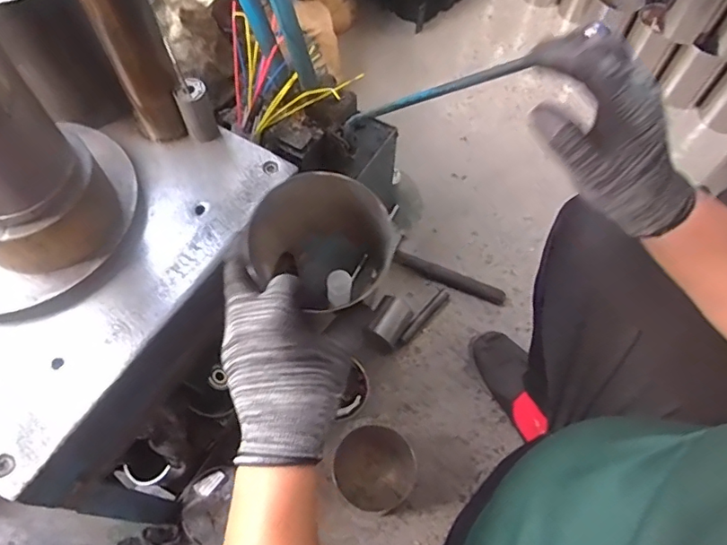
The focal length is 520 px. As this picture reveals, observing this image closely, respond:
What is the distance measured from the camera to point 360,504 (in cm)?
88.9

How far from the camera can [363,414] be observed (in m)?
0.94

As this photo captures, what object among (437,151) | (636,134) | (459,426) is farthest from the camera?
(437,151)

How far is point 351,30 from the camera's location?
1.36 m

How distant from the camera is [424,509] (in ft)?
2.84

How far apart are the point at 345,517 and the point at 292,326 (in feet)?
1.99

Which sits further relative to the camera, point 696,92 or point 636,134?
point 696,92

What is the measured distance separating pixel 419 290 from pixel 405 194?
0.795 ft

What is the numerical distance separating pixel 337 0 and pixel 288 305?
125.2cm

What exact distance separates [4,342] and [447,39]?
1329 millimetres

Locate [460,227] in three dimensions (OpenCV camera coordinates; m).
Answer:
(0.219, -0.102, 1.163)

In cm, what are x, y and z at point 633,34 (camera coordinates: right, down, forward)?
(66.9, -59.1, 128.2)

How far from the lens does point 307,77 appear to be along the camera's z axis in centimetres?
74.5

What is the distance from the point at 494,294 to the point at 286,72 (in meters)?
0.58

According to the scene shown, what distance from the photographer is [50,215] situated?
1.667 ft

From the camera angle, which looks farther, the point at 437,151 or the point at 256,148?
the point at 437,151

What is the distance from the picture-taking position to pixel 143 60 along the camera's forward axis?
0.57 meters

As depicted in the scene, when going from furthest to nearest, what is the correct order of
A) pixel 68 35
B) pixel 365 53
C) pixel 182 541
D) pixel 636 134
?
pixel 365 53
pixel 182 541
pixel 68 35
pixel 636 134

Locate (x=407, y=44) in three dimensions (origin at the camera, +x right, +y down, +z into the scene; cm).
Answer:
(12.0, -63.1, 142.8)

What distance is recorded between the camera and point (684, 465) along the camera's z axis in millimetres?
353

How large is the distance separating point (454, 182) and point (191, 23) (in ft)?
2.15

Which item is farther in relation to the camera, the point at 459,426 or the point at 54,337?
the point at 459,426

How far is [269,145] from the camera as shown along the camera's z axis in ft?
2.60
